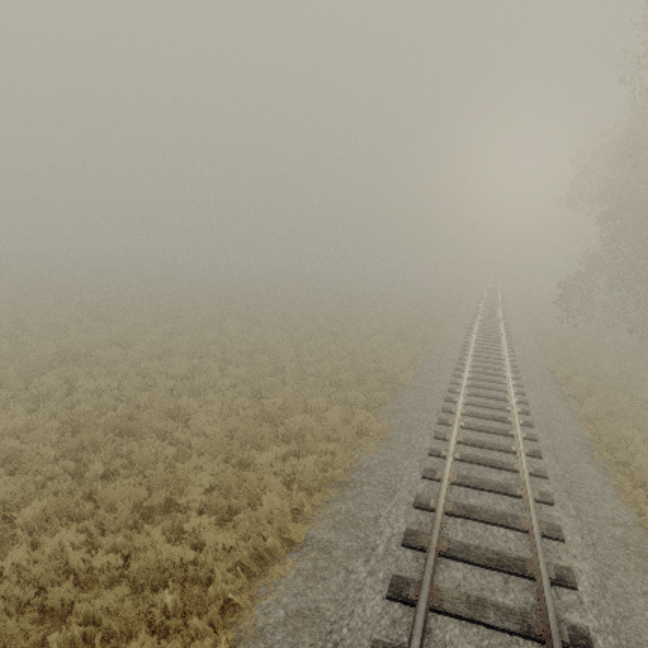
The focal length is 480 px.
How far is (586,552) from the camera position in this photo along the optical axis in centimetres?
741

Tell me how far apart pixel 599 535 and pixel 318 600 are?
17.4 ft

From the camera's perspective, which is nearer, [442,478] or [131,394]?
[442,478]

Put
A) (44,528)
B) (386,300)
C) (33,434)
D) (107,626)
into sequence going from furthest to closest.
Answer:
(386,300) → (33,434) → (44,528) → (107,626)

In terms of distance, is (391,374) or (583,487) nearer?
(583,487)

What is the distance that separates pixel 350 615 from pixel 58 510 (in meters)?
5.18

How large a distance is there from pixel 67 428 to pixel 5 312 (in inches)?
597

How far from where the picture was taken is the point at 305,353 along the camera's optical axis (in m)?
21.1

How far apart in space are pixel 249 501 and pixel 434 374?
11.1 metres

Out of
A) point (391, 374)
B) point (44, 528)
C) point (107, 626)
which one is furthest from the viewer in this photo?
point (391, 374)

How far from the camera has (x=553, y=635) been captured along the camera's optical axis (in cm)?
528

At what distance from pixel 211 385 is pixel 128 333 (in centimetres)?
860

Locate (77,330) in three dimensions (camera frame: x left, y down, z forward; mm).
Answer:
(10648, 396, 21091)

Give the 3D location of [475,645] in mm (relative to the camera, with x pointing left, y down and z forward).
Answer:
(-1791, 3804, 5337)

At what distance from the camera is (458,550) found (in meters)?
7.06

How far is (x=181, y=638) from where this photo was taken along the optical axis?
5.86 meters

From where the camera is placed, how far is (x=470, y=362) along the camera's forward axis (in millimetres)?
20282

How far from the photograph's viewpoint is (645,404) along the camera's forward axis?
55.9 feet

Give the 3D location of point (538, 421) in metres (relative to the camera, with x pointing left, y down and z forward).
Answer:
(-6.15, 2.82, 13.49)

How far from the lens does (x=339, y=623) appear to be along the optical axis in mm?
5672

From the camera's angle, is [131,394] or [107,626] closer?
[107,626]

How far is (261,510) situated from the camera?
27.2 ft
